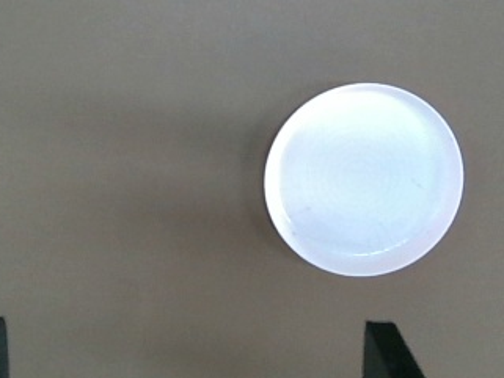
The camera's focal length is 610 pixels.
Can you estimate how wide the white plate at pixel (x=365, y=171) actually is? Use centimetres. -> 18.4 cm
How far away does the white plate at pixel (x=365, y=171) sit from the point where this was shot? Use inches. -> 22.7 in
